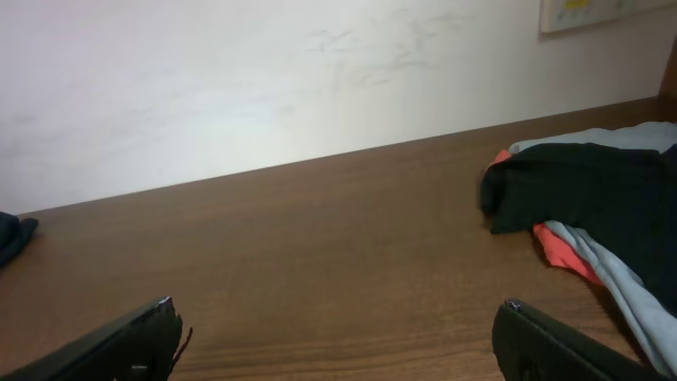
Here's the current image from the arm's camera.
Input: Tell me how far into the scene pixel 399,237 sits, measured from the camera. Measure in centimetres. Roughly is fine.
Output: About 39cm from the camera.
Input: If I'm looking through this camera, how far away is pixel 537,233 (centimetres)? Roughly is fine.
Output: It's 34cm away.
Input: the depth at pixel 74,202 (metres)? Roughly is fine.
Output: Maybe 0.67m.
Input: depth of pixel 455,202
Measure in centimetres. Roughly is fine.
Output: Its depth is about 43cm.
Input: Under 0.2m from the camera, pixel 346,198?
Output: no
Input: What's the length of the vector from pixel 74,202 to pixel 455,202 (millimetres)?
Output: About 703mm.
